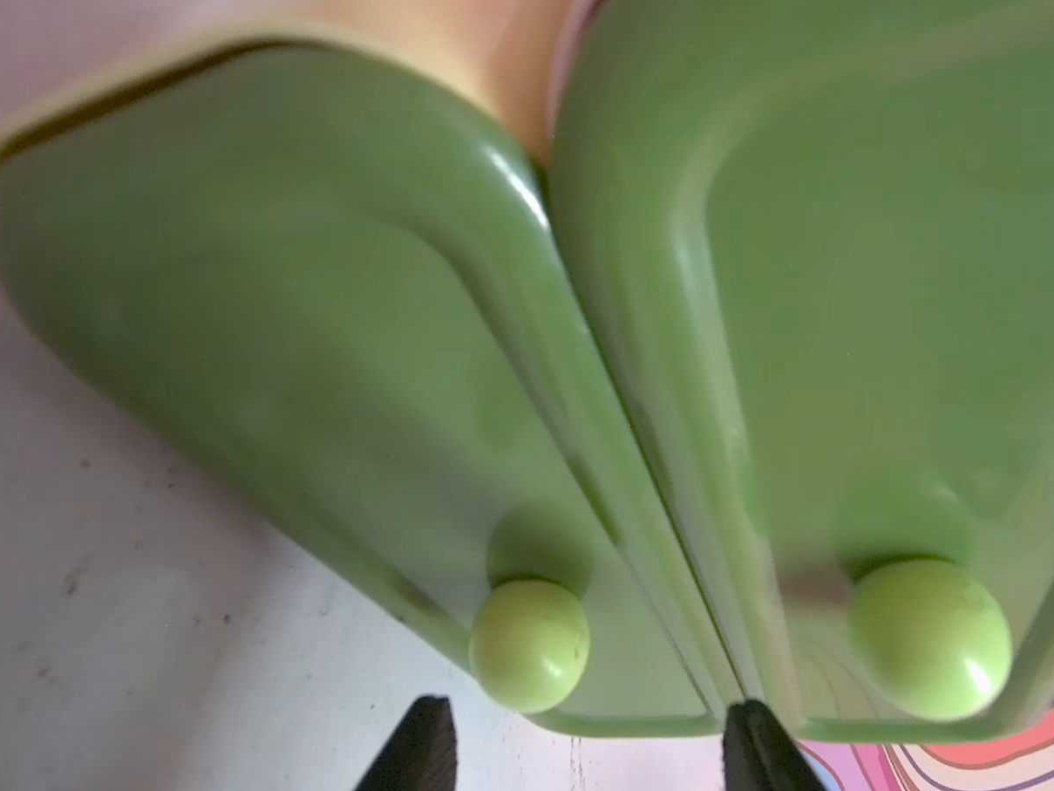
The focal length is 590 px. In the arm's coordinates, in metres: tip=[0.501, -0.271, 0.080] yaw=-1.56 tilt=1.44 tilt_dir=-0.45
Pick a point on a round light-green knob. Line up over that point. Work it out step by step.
Round light-green knob: pixel (926, 623)
Where the gripper would land: (294, 747)
Gap right in the image ≈ 0.001 m
Gap up in the image ≈ 0.012 m
Image right, in the arm's axes = (cos(yaw), sin(yaw)) = (cos(-1.56), sin(-1.56)) = (0.011, -1.000)
Image up, in the arm's axes = (-sin(yaw), cos(yaw)) = (1.000, 0.011)
Move = gap right * image right + gap up * image up = 0.001 * (0.011, -1.000) + 0.012 * (1.000, 0.011) = (0.012, -0.001) m
Goal = tip + move = (0.501, -0.271) + (0.012, -0.001) = (0.513, -0.272) m
Length of the move = sqrt(0.012^2 + (-0.001)^2) = 0.012 m
Lined up before moving (within 0.02 m)? 0.012 < 0.02, so yes
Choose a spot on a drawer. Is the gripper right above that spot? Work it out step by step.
Drawer: pixel (996, 165)
Where the gripper would land: (294, 747)
Gap right in the image ≈ -0.065 m (as if seen from straight overhead; perspective puts the point's pixel right of the landing spot)
Gap up in the image ≈ 0.029 m
Image right, in the arm's axes = (cos(yaw), sin(yaw)) = (cos(-1.56), sin(-1.56)) = (0.011, -1.000)
Image up, in the arm's axes = (-sin(yaw), cos(yaw)) = (1.000, 0.011)
Move = gap right * image right + gap up * image up = -0.065 * (0.011, -1.000) + 0.029 * (1.000, 0.011) = (0.028, 0.065) m
Goal = tip + move = (0.501, -0.271) + (0.028, 0.065) = (0.529, -0.206) m
Length of the move = sqrt(0.028^2 + 0.065^2) = 0.071 m
Lined up (within 0.02 m)? 0.071 >= 0.02, so no
